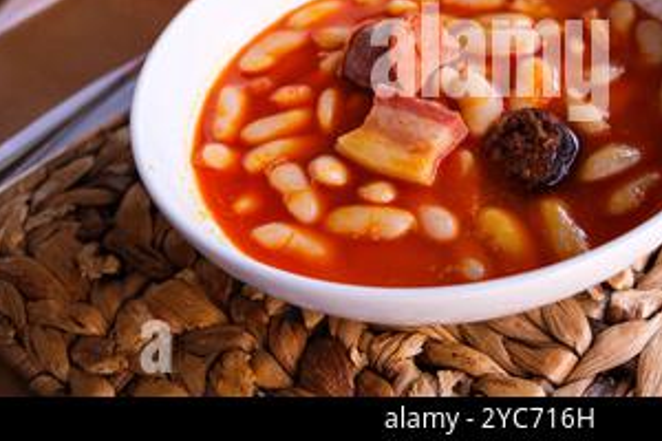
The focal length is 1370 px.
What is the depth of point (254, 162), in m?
0.450
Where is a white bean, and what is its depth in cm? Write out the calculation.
Position in the image: (371, 221)
Edges: (325, 221), (413, 223)
Apparent size = √((413 − 325)² + (223 − 221)²) = 88 px
Actual size ≈ 2.8 cm
Distance = focal length × actual size ÷ apparent size = 1370 × 2.8 ÷ 88 = 43.6 cm
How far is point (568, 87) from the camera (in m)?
0.468
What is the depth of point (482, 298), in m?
0.374
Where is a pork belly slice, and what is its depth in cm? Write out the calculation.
Position in the image: (404, 137)
Edges: (336, 148), (466, 128)
Apparent size = √((466 − 336)² + (148 − 128)²) = 132 px
Actual size ≈ 4.3 cm
Distance = focal length × actual size ÷ apparent size = 1370 × 4.3 ÷ 132 = 44.6 cm
